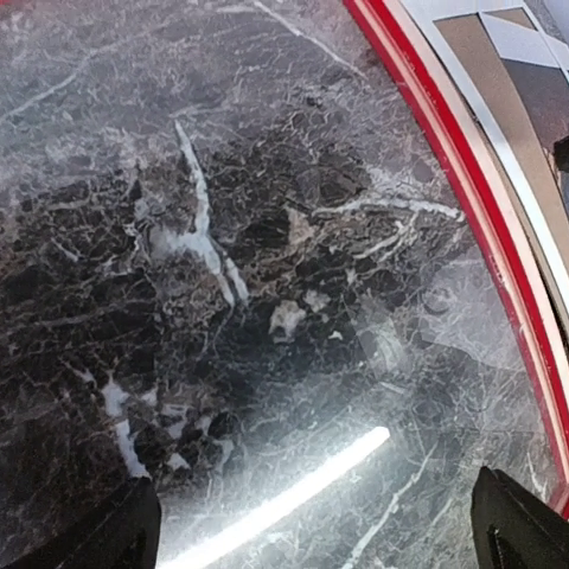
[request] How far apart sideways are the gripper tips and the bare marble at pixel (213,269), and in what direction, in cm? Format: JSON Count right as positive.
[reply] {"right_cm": -3.5}
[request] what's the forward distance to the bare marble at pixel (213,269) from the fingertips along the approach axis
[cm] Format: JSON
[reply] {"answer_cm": 6.4}
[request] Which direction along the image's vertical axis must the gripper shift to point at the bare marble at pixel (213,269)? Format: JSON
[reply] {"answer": "up"}
